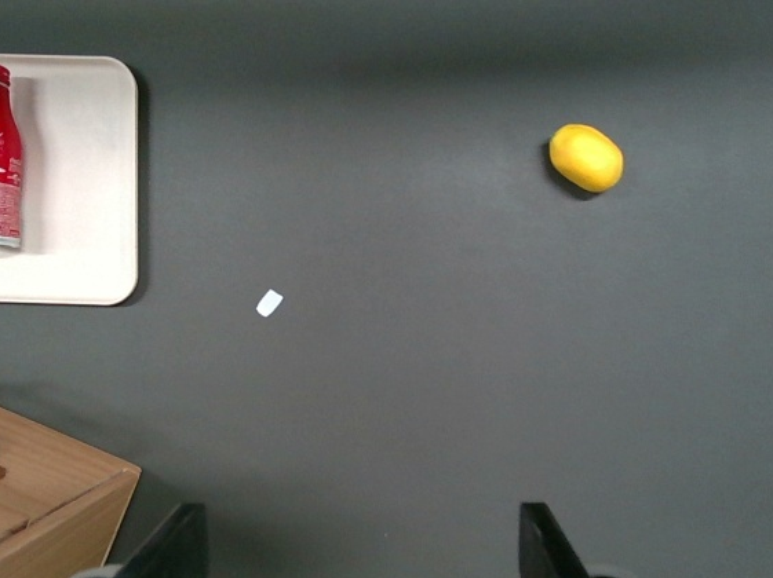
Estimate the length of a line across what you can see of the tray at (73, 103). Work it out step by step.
True span ≈ 27.1 cm
Edge pixels: (40, 55), (40, 302)
Span in the image = 302 − 55 = 247 px
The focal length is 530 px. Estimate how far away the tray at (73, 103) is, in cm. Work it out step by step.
Depth = focal length × true span ÷ span in the image = 530 × 27.1 ÷ 247 = 58.1 cm
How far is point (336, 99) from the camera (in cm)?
58.2
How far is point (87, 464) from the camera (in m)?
0.560
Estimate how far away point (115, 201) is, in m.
0.585
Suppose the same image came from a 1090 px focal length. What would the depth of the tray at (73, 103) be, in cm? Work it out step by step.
Depth = focal length × true span ÷ span in the image = 1090 × 27.1 ÷ 247 = 119.6 cm
